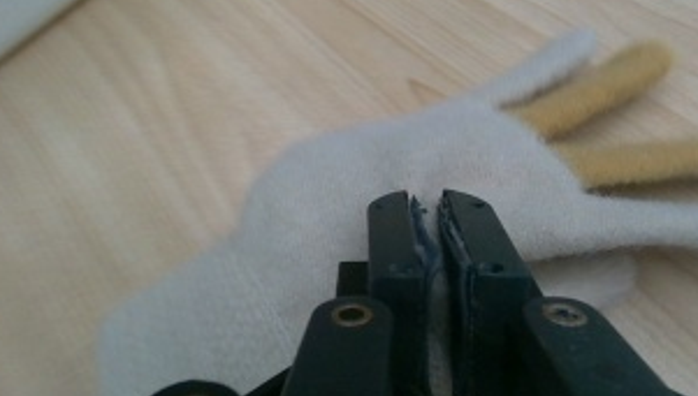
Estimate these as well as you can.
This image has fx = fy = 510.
How far does the camera sit from pixel [578, 281]?
a: 0.117 metres
b: 0.056 metres
a
Of pixel [513, 341] and pixel [648, 5], is the latter farther from the camera?
a: No
b: Yes
b
Give me the range from the camera to pixel [244, 68].
a: 0.190 metres
b: 0.298 metres
a
Pixel [648, 5] is how far from pixel [144, 207]?
a: 0.091 metres
b: 0.189 metres
b
